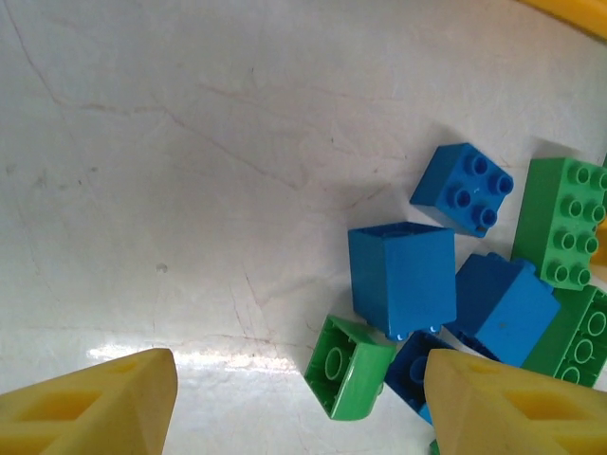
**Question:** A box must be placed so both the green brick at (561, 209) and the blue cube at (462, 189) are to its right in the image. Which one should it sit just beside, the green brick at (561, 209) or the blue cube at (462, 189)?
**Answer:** The blue cube.

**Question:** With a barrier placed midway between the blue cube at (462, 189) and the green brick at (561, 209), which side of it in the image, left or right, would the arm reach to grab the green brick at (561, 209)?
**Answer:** Right.

